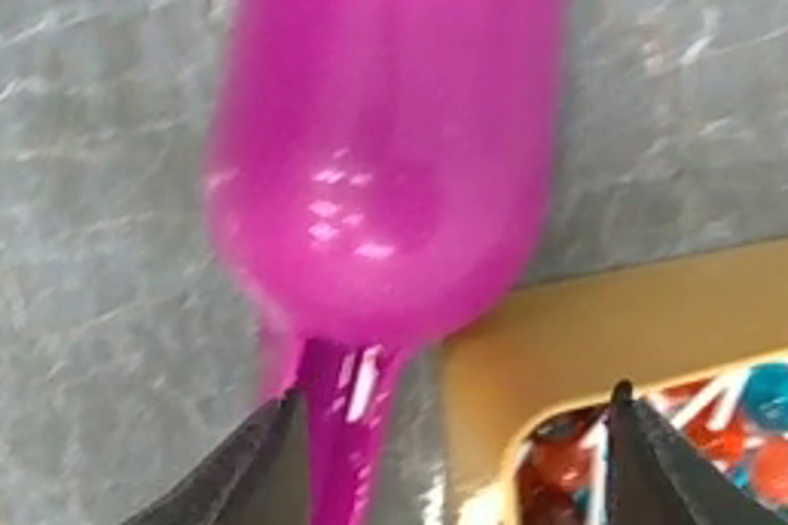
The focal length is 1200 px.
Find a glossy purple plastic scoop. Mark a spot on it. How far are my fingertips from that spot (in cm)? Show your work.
Where the fingertips would meet: at (458, 435), depth: about 14.9 cm
Glossy purple plastic scoop: at (380, 151), depth: about 18.6 cm
Forward = object depth - fingertip depth = 18.6 - 14.9 = 3.7 cm
Right of the fingertips: about -1.3 cm
Down from the fingertips: about -3.9 cm
Total distance = sqrt(forward^2 + right^2 + down^2) = sqrt(3.7^2 + (-1.3)^2 + (-3.9)^2) = 5.5 cm
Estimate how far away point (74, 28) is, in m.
0.20
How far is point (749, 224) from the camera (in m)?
0.25
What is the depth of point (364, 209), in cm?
18.8
